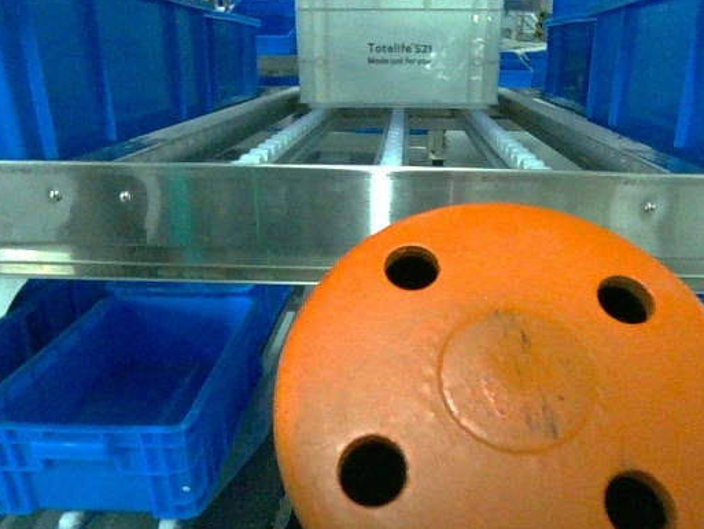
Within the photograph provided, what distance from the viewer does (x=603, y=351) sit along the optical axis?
0.074m

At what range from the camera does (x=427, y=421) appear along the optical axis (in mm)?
73

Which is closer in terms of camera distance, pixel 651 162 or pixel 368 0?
pixel 651 162

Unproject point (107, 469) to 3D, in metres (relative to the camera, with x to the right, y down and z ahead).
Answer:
(-0.333, 0.281, 0.774)

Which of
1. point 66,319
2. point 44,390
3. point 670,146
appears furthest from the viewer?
point 66,319

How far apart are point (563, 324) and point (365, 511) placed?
0.121 feet

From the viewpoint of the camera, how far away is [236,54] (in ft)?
3.659

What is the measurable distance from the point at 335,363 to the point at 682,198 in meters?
0.415

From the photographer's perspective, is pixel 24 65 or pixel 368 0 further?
pixel 368 0

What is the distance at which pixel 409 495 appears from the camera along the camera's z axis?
0.068 meters

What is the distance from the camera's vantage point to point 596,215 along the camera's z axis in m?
0.412

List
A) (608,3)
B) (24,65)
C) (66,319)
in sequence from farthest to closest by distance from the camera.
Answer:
1. (66,319)
2. (608,3)
3. (24,65)

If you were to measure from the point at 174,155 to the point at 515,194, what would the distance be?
33.5 centimetres

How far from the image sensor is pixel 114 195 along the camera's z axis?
0.436m

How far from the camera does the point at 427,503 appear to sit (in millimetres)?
68

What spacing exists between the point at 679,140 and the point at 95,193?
52.4 cm

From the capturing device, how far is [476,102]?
1027mm

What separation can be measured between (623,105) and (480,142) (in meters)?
0.194

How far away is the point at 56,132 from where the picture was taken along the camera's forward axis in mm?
472

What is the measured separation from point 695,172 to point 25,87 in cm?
52.8

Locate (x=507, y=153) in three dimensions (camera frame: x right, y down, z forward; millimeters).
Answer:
(186, -133, 651)

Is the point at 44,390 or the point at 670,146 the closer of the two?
the point at 670,146

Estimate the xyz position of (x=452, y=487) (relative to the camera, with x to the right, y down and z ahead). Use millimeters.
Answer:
(13, 28, 68)
